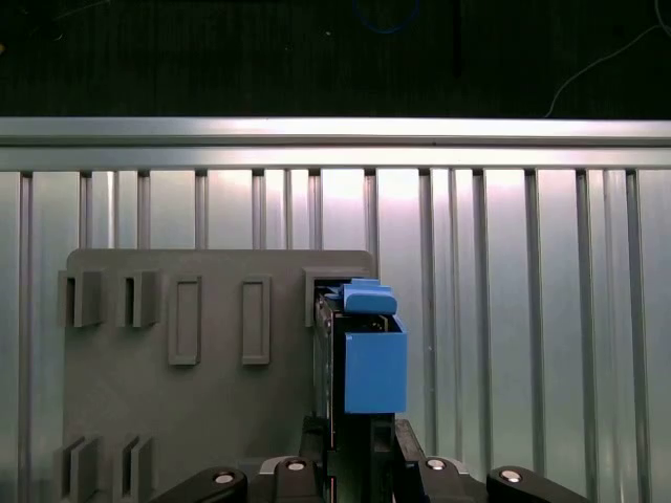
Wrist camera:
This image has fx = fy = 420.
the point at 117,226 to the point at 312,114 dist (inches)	33.9
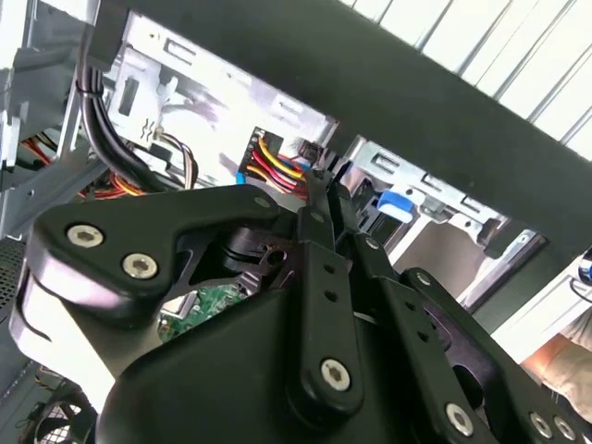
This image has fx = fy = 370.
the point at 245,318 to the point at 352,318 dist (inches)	0.9
